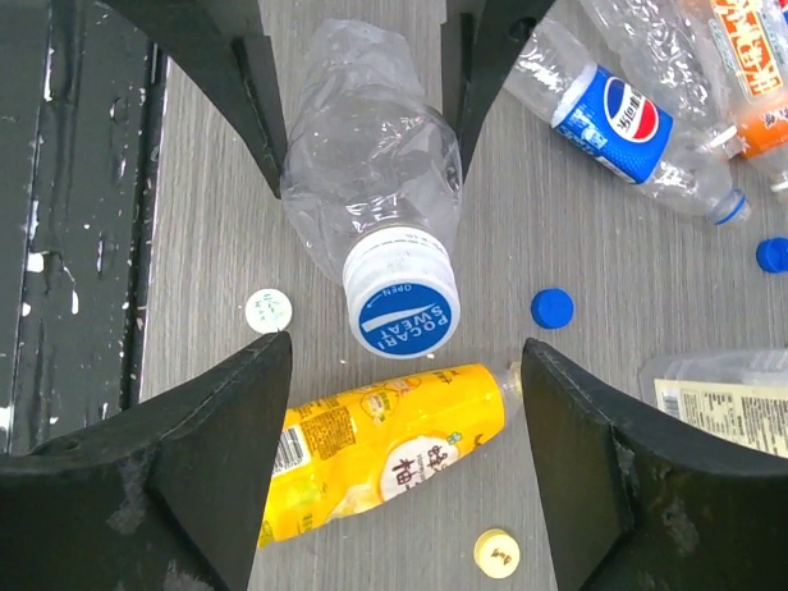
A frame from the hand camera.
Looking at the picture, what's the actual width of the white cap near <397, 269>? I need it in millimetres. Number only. 28
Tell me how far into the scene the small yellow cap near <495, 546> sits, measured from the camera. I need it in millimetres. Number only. 382
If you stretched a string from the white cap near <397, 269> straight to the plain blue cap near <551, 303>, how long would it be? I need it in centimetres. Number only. 29.2
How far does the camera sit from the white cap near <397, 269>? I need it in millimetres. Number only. 137
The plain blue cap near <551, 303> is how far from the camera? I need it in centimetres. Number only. 40.8
